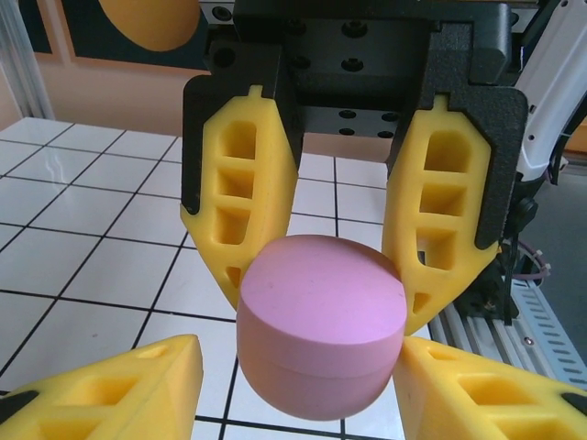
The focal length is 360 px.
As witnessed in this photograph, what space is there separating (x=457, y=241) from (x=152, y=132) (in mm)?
759

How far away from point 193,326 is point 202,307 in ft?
0.082

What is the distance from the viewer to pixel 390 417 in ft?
1.044

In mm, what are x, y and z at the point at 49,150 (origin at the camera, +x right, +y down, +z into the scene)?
(-407, -120, 603)

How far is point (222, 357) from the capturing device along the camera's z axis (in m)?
0.346

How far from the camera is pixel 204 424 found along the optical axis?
0.297m

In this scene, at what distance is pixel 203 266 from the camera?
0.436 m

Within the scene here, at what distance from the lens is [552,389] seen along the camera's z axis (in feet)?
0.215

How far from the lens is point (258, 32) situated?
0.330 ft

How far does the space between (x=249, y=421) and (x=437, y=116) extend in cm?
29.8

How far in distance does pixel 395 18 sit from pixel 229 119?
0.162 feet

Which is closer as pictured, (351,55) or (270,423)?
(351,55)

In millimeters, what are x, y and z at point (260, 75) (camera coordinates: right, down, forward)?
(-9, -39, 97)

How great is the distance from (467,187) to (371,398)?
0.056 metres

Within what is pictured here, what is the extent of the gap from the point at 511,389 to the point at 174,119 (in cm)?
75.8

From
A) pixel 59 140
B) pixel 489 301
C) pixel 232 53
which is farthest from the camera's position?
pixel 59 140

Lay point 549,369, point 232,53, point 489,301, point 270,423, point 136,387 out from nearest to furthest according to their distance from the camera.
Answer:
point 136,387
point 232,53
point 270,423
point 549,369
point 489,301

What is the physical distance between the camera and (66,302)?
0.376 meters

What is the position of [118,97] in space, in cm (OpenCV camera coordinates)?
(-34.2, -24.6, 71.2)

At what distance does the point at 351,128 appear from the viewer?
0.479ft

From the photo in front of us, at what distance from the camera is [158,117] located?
0.731 m

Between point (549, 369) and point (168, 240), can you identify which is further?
point (168, 240)

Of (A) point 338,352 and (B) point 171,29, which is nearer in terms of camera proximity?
(A) point 338,352
